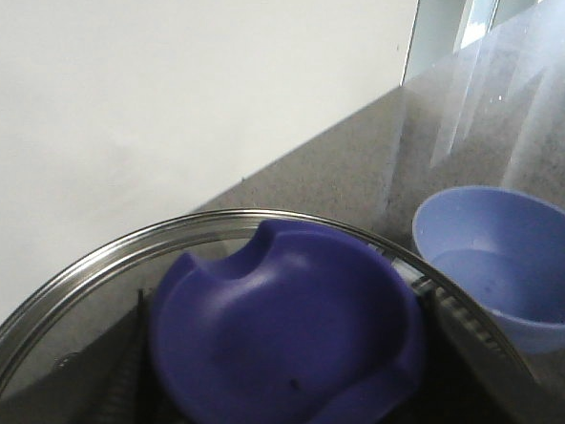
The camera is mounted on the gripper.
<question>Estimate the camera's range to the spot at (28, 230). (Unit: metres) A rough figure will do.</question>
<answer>roughly 0.34 metres</answer>
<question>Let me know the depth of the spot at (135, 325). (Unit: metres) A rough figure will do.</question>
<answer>roughly 0.10 metres</answer>
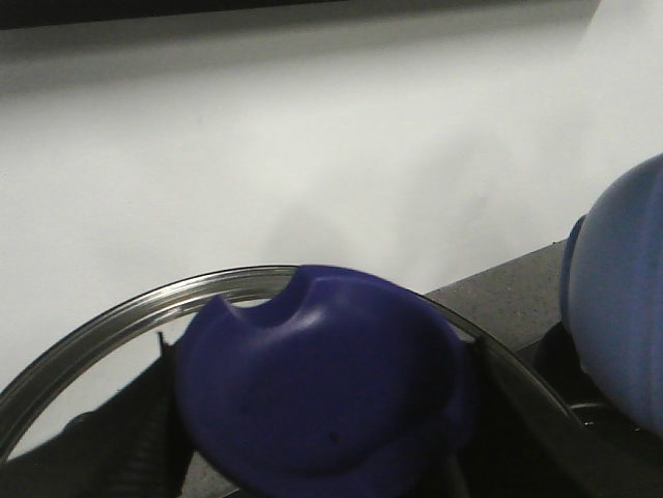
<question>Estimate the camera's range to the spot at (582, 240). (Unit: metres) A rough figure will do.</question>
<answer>roughly 0.23 metres</answer>
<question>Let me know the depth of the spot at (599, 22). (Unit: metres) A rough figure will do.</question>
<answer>roughly 0.46 metres</answer>
